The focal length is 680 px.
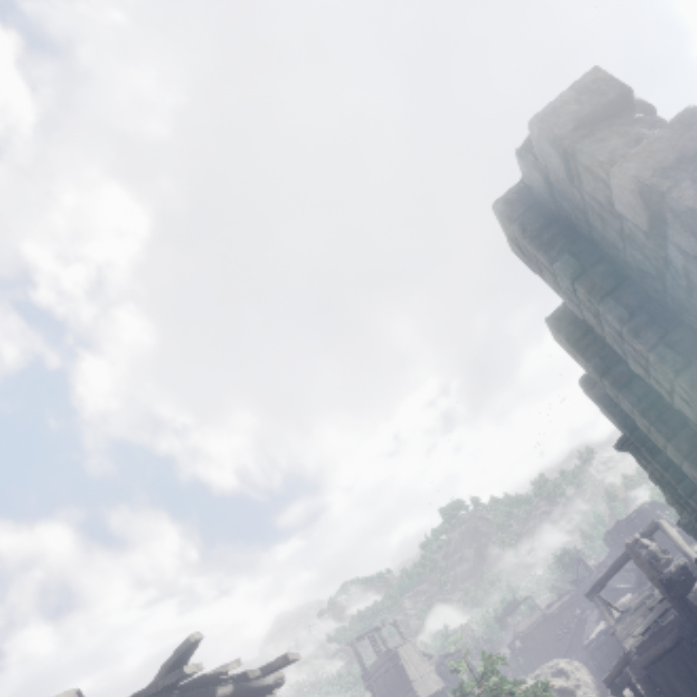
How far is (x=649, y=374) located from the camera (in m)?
6.97

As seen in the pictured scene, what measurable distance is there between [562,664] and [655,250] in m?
51.9

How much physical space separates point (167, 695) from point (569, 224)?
30.0ft

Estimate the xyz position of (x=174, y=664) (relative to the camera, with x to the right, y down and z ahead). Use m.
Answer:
(-2.50, 4.56, 10.76)

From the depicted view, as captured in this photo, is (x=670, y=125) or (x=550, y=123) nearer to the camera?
(x=670, y=125)

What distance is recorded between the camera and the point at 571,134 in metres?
5.12

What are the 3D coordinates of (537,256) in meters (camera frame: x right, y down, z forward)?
(2.13, -1.07, 7.29)

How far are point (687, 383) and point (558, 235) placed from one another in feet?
6.46

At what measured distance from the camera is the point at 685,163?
14.2 feet

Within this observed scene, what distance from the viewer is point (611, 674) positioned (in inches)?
1272

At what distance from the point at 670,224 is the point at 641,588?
55.1 meters

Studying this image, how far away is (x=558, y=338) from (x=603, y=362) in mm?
1138

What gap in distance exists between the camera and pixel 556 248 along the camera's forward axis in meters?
6.87

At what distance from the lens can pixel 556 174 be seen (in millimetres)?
5883

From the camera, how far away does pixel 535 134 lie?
17.7ft

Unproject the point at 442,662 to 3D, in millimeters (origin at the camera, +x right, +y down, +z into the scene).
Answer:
(8415, 26227, 60339)

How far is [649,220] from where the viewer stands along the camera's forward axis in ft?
15.3

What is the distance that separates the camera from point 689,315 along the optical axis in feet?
18.8

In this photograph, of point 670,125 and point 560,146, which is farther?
point 560,146

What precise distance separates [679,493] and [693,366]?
9968 millimetres
